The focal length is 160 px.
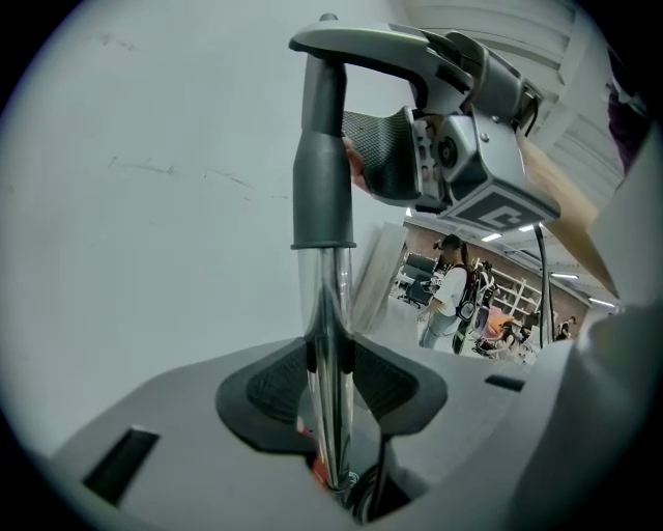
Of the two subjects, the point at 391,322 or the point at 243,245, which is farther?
the point at 391,322

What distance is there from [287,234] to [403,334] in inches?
45.98

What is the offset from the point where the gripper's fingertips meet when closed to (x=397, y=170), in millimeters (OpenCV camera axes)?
(46, -131, 3)

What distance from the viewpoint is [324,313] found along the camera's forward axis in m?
0.097

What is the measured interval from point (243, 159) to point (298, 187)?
21.2 cm

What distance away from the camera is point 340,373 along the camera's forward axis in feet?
0.321

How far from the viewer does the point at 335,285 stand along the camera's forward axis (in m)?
0.098

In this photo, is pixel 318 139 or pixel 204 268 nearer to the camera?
pixel 318 139

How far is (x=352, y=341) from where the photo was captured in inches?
3.98

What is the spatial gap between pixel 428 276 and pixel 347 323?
3911 millimetres

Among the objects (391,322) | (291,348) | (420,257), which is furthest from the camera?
(420,257)

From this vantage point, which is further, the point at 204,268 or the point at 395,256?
the point at 395,256

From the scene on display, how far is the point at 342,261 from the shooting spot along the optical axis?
99mm

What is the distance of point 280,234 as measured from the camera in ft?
1.123

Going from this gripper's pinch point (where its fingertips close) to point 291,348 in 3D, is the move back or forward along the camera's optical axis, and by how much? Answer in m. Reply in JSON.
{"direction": "back", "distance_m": 0.020}

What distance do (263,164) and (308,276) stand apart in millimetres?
265

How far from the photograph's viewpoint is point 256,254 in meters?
0.307

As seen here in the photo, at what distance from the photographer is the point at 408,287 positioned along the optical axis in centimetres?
352.3

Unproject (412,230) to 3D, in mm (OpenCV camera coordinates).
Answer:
(3440, -1416, 6120)

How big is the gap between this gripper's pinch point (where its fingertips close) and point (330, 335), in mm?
16

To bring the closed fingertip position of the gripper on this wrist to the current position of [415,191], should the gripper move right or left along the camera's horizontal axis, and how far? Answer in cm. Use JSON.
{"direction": "right", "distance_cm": 5.9}

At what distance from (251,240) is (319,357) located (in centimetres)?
26.5

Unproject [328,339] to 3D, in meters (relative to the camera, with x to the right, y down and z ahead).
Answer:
(-0.002, 0.050, 0.097)

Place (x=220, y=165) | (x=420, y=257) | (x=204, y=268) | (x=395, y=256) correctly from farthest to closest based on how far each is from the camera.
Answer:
1. (x=420, y=257)
2. (x=395, y=256)
3. (x=204, y=268)
4. (x=220, y=165)

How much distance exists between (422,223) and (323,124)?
7050mm

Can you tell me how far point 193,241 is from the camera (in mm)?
195

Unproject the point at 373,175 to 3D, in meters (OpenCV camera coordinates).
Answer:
(0.036, -0.076, 0.121)
